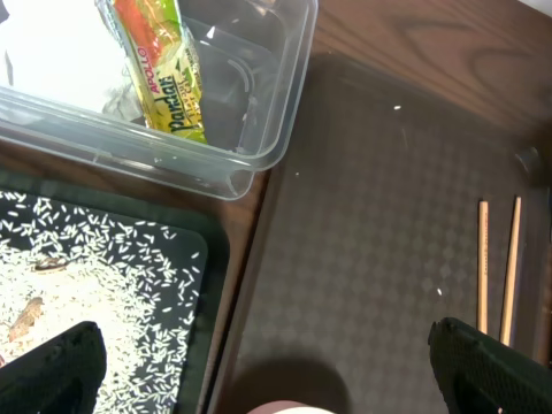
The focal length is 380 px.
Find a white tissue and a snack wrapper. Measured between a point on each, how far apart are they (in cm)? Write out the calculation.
White tissue: pixel (53, 52), depth ≈ 27.1 cm
Snack wrapper: pixel (143, 21), depth ≈ 25.6 cm
Difference across the image ≈ 7.2 cm
Depth difference = 27.1 - 25.6 = 1.5 cm
Straight-line distance = √(difference across the image² + depth difference²) = √(7.2² + 1.5²) = 7.4 cm
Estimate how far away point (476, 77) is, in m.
0.41
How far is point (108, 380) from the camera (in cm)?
26.5
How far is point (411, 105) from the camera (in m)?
0.37
